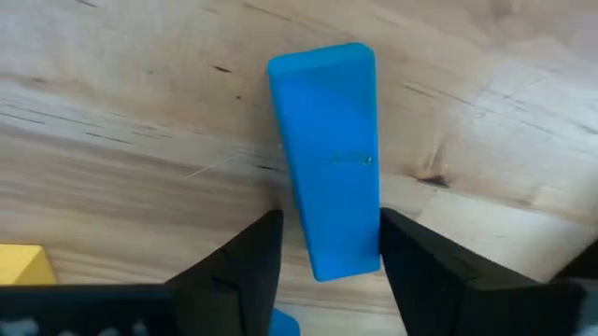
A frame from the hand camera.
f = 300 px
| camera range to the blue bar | 0.078 m |
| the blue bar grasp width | 0.024 m |
